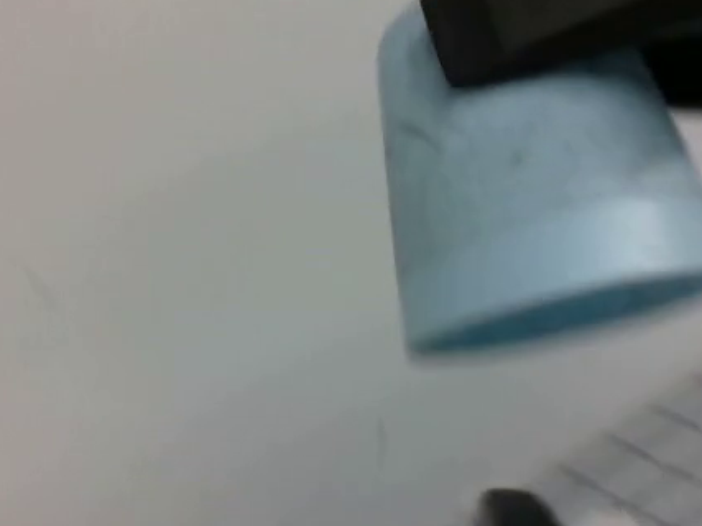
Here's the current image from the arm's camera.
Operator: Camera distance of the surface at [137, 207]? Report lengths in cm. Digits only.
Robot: 48.7
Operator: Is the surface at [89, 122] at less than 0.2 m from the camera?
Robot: no
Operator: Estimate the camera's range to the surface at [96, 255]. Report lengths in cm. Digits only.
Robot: 48.3
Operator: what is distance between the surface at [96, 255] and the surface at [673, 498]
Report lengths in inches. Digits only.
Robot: 16.9
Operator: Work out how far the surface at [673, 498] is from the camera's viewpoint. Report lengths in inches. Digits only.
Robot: 27.0
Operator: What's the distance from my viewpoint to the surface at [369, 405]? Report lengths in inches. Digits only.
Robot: 24.4
